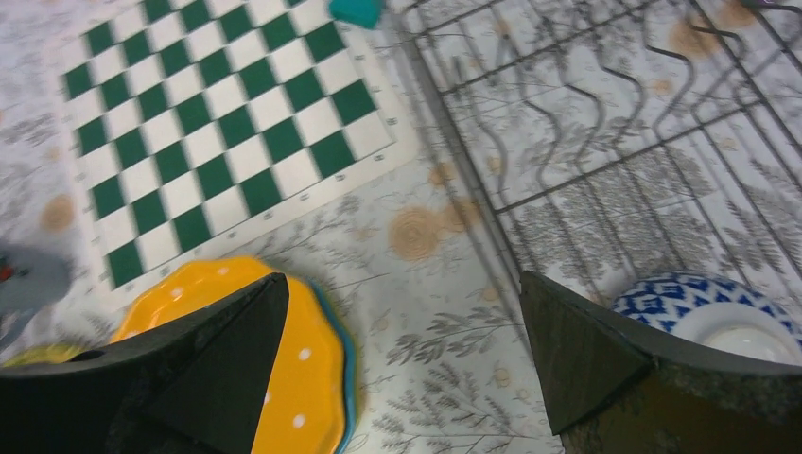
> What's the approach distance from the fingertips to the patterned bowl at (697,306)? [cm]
~3.3 centimetres.
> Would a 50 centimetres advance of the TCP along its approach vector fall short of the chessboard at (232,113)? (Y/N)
N.
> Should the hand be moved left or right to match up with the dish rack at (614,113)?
Right.
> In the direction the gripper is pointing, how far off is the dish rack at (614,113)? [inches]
~8.0 inches.
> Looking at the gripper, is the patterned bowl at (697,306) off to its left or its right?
Right.
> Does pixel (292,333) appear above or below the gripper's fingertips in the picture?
Below.
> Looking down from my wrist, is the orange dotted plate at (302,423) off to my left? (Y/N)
Y.
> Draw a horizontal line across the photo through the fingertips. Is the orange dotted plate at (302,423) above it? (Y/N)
N.
